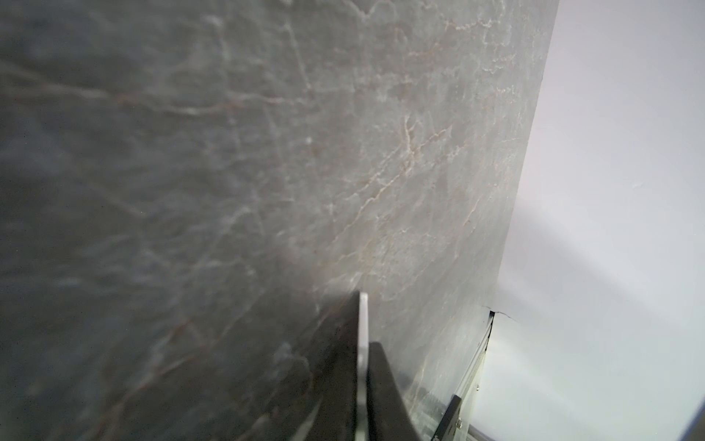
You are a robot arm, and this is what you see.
### Distance of pixel (635, 144) from the lens? Answer in a sentence.
In camera coordinates, pixel (635, 144) has a depth of 34 cm.

### So how far away from us is pixel (283, 279) in this picture? Answer in a sentence.
The camera depth at pixel (283, 279) is 7 cm.

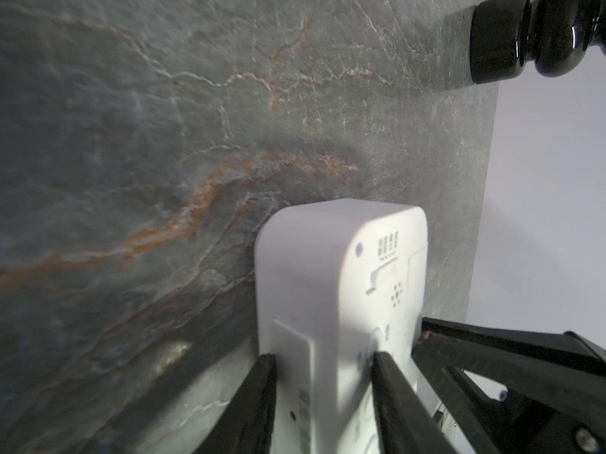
### Distance of pixel (584, 284) from the lens? Answer in a sentence.
In camera coordinates, pixel (584, 284) has a depth of 46 cm.

### So how far away from us is pixel (198, 32) in this picture? Answer in a sentence.
The camera depth at pixel (198, 32) is 8 cm.

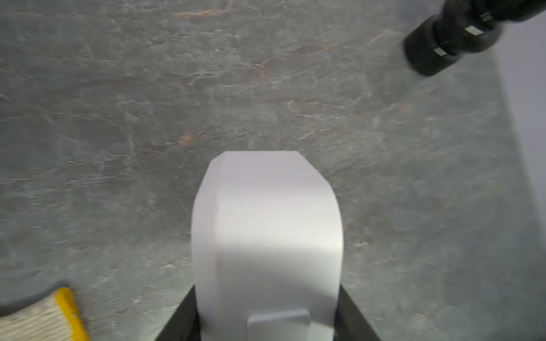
### Distance of pixel (402, 269) from the lens? Answer in a sentence.
In camera coordinates, pixel (402, 269) has a depth of 35 cm.

### So how far away from us is pixel (466, 122) in this picture? Answer in a sentence.
The camera depth at pixel (466, 122) is 47 cm.

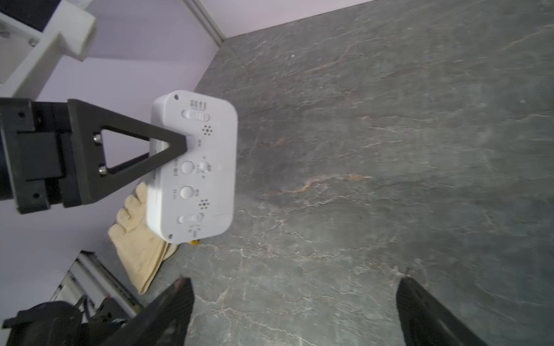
### Distance of pixel (504, 193) from the lens? Answer in a sentence.
In camera coordinates, pixel (504, 193) has a depth of 23 cm.

### So how far away from us is pixel (207, 82) in this picture? Answer in a sentence.
The camera depth at pixel (207, 82) is 71 cm.

